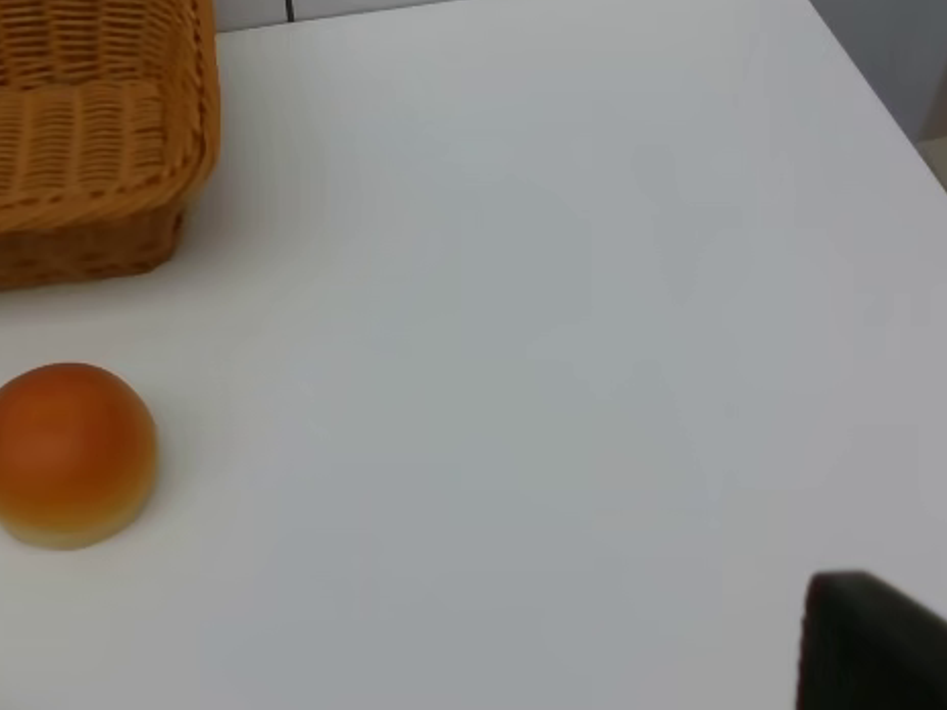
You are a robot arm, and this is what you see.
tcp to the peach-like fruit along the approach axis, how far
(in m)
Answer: 0.276 m
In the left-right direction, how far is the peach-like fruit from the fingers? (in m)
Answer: left 0.095 m
